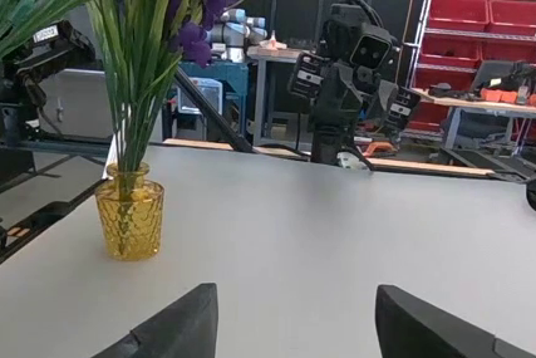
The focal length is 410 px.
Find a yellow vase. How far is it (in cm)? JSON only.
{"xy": [128, 195], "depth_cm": 43.4}
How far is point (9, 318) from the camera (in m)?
0.357
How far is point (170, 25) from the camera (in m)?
0.327
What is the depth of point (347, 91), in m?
0.517
